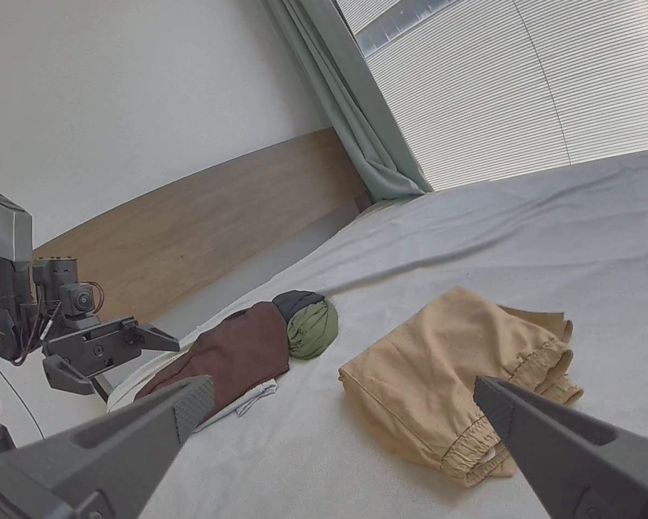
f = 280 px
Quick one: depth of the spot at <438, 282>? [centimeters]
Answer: ~53.5 centimeters
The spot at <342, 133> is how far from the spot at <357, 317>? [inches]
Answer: ~40.1 inches
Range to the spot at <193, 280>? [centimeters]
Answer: ~95.6 centimeters
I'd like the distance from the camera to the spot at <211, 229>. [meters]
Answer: ~1.008 meters
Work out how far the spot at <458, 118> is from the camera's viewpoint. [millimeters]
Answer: ~1033 millimeters
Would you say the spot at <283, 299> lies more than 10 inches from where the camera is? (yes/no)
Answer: yes
